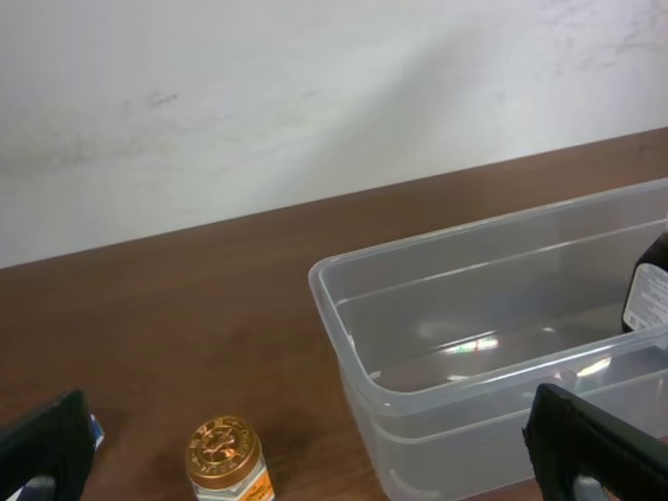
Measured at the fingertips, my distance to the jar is 0.161 metres.
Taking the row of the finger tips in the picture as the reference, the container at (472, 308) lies above it.
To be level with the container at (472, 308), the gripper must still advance 0.216 metres.
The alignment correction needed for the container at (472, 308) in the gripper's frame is 0.119 metres right and 0.115 metres down.
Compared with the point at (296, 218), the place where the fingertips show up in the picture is lower.
